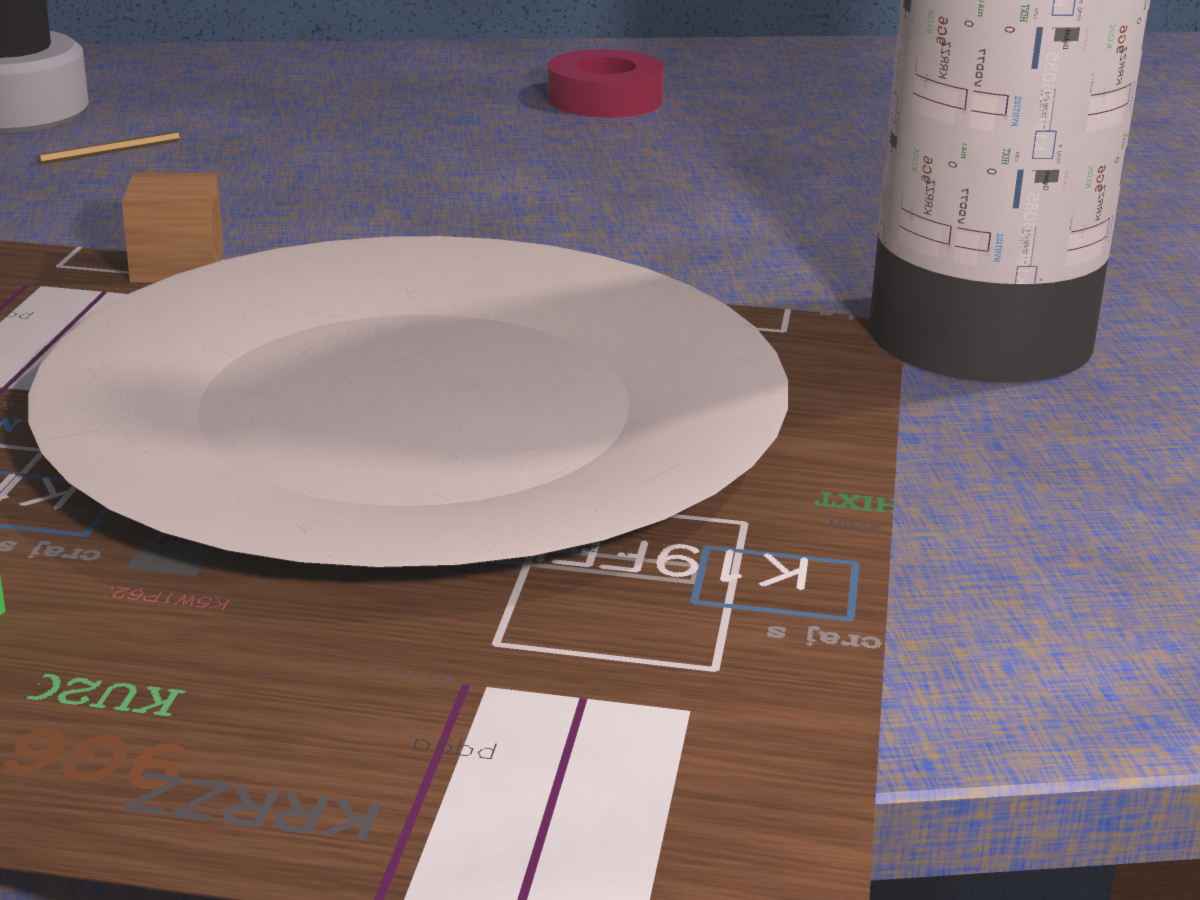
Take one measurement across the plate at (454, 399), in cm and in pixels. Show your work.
Actual span ≈ 25.9 cm
Opposite edges: (29, 411), (787, 390)
Span in the image = √((787 − 29)² + (411 − 390)²) = 758 px
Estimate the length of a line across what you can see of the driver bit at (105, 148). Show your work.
Actual span ≈ 7.0 cm
Opposite edges: (38, 159), (179, 136)
Span in the image = √((179 − 38)² + (159 − 136)²) = 143 px
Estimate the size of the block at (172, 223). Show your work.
Actual span ≈ 4.3 cm
Opposite edges: (168, 173), (176, 273)
Span in the image = √((176 − 168)² + (273 − 173)²) = 100 px
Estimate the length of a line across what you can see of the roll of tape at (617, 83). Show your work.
Actual span ≈ 6.1 cm
Opposite edges: (548, 83), (663, 83)
Span in the image = 663 − 548 = 115 px
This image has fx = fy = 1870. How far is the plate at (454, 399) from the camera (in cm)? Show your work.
Distance = focal length × actual span / span in the image = 1870 × 25.9 / 758 = 63.9 cm
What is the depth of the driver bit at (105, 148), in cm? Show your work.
Distance = focal length × actual span / span in the image = 1870 × 7.0 / 143 = 91.5 cm
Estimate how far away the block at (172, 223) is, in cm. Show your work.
Distance = focal length × actual span / span in the image = 1870 × 4.3 / 100 = 80.4 cm
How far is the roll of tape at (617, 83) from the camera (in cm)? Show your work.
Distance = focal length × actual span / span in the image = 1870 × 6.1 / 115 = 99.2 cm
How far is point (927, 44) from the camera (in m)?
0.66
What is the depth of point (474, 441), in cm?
64.2
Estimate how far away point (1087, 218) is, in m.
0.68
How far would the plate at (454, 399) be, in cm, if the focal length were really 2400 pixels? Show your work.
Distance = focal length × actual span / span in the image = 2400 × 25.9 / 758 = 82.0 cm
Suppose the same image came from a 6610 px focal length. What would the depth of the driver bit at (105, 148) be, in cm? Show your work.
Distance = focal length × actual span / span in the image = 6610 × 7.0 / 143 = 323.6 cm
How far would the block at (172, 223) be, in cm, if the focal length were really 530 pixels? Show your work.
Distance = focal length × actual span / span in the image = 530 × 4.3 / 100 = 22.8 cm
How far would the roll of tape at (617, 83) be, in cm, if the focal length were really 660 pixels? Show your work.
Distance = focal length × actual span / span in the image = 660 × 6.1 / 115 = 35.0 cm
